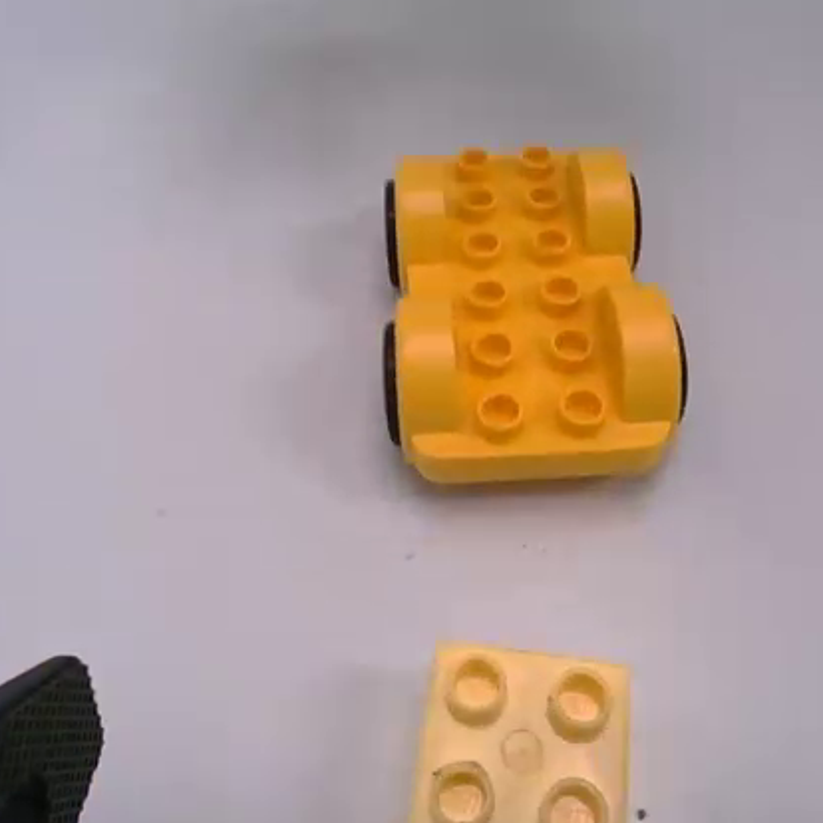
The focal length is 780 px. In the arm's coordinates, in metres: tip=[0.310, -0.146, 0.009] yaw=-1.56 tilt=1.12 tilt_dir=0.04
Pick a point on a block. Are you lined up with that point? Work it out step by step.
Block: pixel (517, 766)
Where the gripper would land if lowered vertically: (487, 760)
Offset right in the image: about 0.005 m
Offset up in the image: about -0.001 m
Image right, in the arm's axes = (cos(yaw), sin(yaw)) = (cos(-1.56), sin(-1.56)) = (0.011, -1.000)
Image up, in the arm's axes = (-sin(yaw), cos(yaw)) = (1.000, 0.011)
Move = offset right * image right + offset up * image up = 0.005 * (0.011, -1.000) + (-0.001) * (1.000, 0.011) = (-0.001, -0.005) m
New position = tip + move = (0.310, -0.146) + (-0.001, -0.005) = (0.309, -0.151) m
Length of the move = sqrt((-0.001)^2 + (-0.005)^2) = 0.005 m
Lined up (within 0.02 m)? 0.005 < 0.02, so yes
